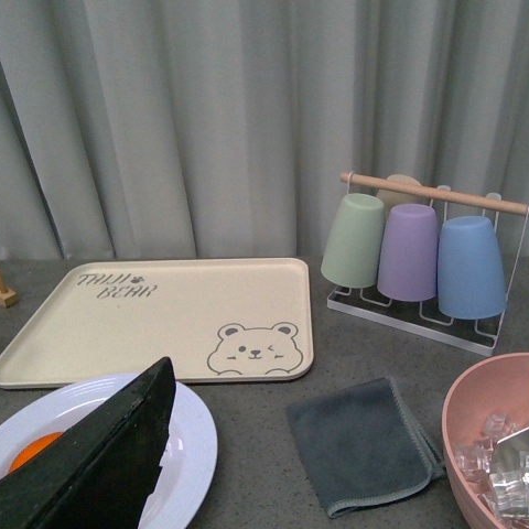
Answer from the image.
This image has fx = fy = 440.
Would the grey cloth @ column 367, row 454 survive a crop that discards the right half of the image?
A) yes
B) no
B
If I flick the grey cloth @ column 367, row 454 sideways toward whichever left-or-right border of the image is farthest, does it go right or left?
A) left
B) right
A
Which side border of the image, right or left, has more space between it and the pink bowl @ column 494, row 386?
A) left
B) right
A
